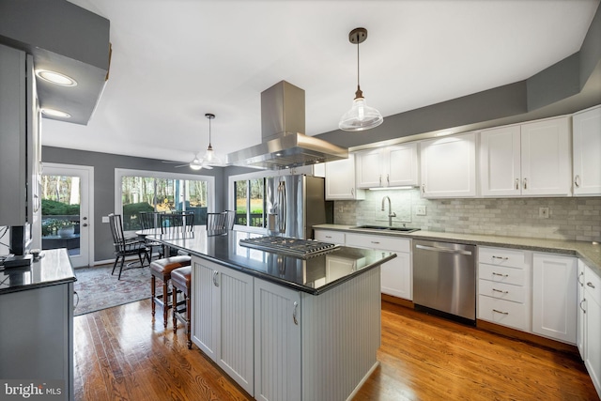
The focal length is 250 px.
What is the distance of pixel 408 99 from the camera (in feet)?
9.23

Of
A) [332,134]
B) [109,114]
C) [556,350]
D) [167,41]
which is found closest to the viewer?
[167,41]

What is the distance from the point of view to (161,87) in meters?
2.51

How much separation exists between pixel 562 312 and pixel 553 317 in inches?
3.6

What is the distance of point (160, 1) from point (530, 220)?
3798 millimetres

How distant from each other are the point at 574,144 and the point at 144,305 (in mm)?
4947

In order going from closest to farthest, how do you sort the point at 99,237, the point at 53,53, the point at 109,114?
the point at 53,53, the point at 109,114, the point at 99,237

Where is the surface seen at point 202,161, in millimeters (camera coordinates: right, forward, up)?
(-1457, 3727, 586)

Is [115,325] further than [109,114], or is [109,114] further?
[109,114]

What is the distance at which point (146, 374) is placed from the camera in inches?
76.1

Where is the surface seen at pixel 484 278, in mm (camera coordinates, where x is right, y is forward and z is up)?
(1878, 2568, -798)

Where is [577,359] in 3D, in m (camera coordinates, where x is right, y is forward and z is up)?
(2.32, 2.10, -1.33)

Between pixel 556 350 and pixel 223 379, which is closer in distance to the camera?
pixel 223 379

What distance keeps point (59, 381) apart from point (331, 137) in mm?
3834

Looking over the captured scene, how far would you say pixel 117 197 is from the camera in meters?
5.51

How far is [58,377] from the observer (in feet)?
4.75

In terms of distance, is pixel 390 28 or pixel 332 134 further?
pixel 332 134

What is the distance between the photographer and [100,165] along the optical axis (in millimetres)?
5312

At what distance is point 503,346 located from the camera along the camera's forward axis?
231cm

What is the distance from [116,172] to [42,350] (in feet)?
16.7

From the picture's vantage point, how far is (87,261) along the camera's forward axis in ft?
16.9

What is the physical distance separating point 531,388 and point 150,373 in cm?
280

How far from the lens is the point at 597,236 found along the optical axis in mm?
2369
